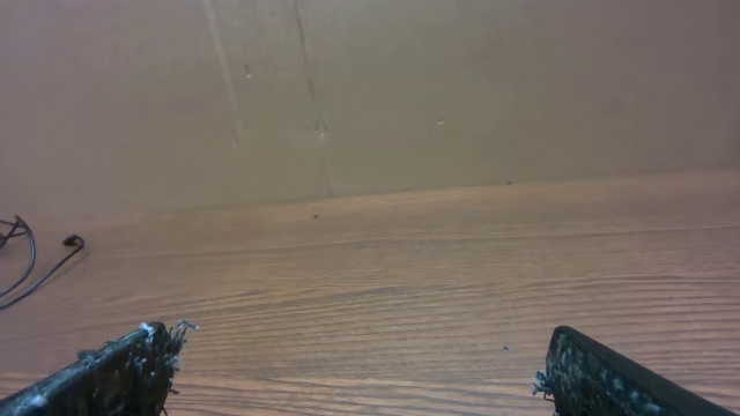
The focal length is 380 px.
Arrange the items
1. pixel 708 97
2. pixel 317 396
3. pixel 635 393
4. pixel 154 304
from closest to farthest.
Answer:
pixel 635 393 → pixel 317 396 → pixel 154 304 → pixel 708 97

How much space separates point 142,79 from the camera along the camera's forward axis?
621 millimetres

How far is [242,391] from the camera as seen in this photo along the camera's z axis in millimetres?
315

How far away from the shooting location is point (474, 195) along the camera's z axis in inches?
22.74

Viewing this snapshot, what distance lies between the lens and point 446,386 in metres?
0.289

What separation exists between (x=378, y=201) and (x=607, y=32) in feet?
1.298

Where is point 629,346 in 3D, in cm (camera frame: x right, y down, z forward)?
(20.9, 11.1, 29.6)

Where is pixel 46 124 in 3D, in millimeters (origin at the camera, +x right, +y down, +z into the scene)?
(-588, -151, 683)

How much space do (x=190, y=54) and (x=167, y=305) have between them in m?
0.392

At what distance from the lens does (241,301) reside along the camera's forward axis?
1.406ft

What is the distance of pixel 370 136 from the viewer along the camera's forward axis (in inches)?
23.86

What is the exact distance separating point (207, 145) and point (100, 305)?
0.304 meters

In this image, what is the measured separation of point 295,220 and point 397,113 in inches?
9.11

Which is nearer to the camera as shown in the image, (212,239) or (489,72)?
(489,72)

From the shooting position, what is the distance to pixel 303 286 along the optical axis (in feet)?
1.431

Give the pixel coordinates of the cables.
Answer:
(71, 242)

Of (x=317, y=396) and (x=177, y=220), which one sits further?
(x=177, y=220)

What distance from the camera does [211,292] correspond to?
1.484 feet
